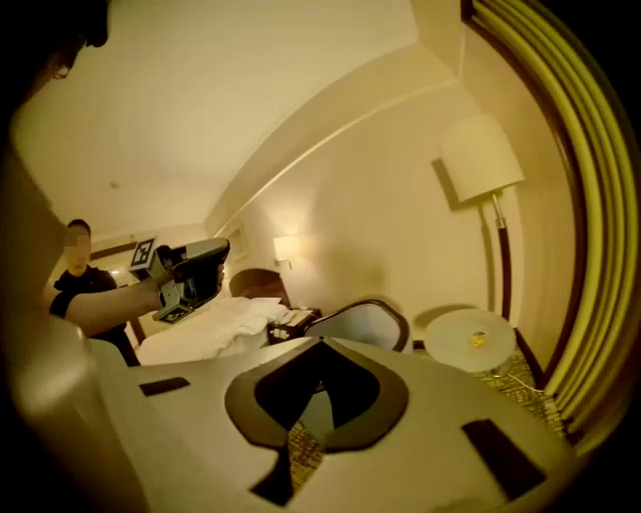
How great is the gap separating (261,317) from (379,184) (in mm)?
1661

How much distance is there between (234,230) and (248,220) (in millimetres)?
416

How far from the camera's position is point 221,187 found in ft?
7.259

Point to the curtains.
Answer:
[595,201]

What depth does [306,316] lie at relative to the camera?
1.419 m

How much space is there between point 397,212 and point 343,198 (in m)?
0.474

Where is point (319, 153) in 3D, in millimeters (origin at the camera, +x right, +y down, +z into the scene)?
(-30, -1014, 1298)

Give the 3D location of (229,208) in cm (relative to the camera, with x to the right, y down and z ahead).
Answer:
(-154.7, -81.6, 221.0)

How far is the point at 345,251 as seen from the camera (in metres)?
1.350

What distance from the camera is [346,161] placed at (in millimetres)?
1191

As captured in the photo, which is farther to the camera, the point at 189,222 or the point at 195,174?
the point at 189,222

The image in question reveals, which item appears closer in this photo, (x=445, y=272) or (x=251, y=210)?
(x=445, y=272)

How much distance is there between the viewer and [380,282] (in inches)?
49.20

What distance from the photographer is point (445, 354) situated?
524 mm

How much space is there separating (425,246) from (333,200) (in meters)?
0.867

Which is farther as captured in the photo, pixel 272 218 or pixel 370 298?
pixel 272 218

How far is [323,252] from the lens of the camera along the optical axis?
1459 millimetres

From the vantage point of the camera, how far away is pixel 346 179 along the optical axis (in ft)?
4.016
